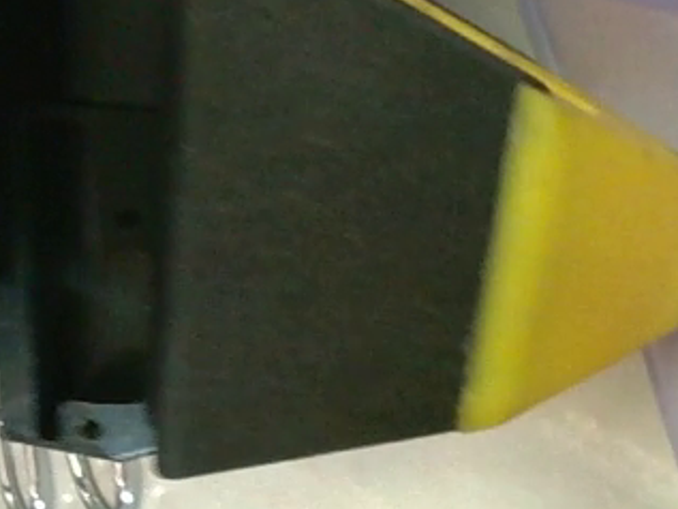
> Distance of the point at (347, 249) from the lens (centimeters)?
8.1
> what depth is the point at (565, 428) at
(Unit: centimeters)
12.4
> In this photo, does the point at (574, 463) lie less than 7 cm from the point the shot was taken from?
No.
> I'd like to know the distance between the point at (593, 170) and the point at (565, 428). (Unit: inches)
2.3
